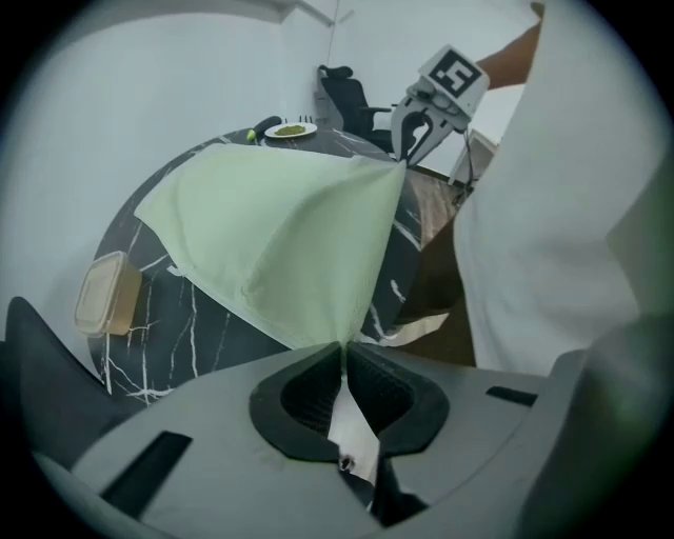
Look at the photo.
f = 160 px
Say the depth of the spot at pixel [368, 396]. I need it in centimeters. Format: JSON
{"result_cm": 8.2}
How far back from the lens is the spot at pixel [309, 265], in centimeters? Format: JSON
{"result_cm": 15.8}
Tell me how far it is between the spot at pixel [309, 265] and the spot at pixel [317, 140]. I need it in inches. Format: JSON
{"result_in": 15.4}
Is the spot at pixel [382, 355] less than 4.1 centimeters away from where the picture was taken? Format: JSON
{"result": false}
